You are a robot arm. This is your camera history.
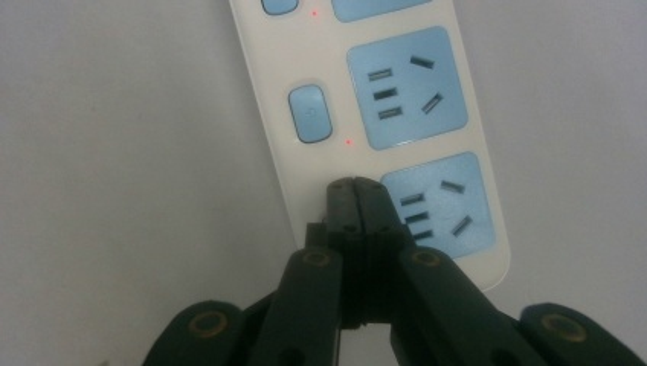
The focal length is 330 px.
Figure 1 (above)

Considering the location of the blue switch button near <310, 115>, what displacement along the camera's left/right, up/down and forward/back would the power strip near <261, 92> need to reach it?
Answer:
Right 0.016 m, down 0.007 m, forward 0.001 m
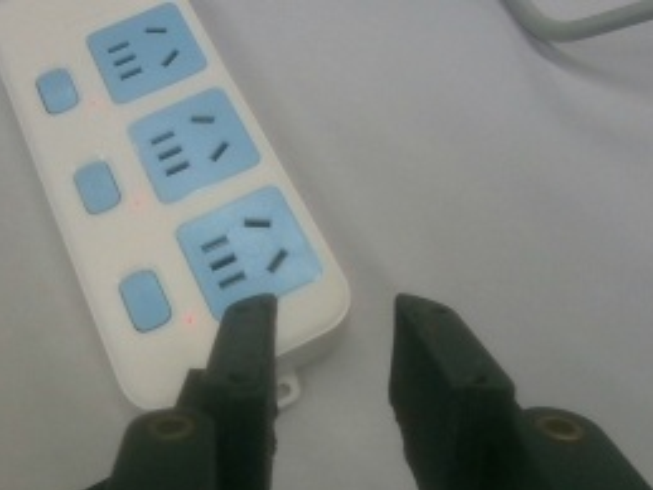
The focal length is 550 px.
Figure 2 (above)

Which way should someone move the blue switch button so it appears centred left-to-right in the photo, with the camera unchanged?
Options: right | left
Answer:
right
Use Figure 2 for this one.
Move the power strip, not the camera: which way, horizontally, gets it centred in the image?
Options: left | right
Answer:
right
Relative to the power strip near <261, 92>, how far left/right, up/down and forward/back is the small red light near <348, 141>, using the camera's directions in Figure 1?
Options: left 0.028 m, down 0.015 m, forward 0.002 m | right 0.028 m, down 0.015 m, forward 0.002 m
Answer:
right 0.028 m, down 0.015 m, forward 0.002 m
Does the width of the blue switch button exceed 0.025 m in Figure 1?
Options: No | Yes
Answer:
No
